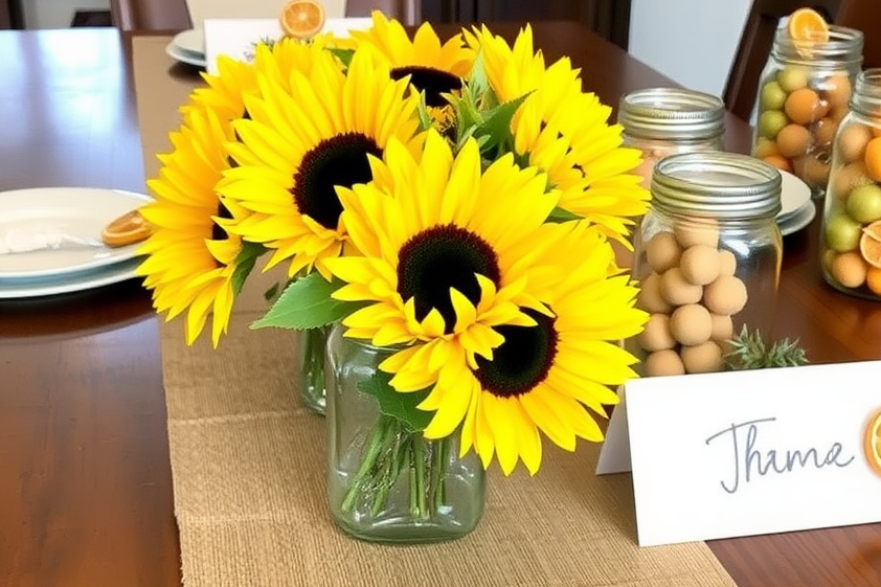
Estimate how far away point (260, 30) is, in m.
1.395
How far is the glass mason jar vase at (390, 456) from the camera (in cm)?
62.5
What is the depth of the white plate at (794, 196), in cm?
108.0
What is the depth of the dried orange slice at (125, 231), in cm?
95.4
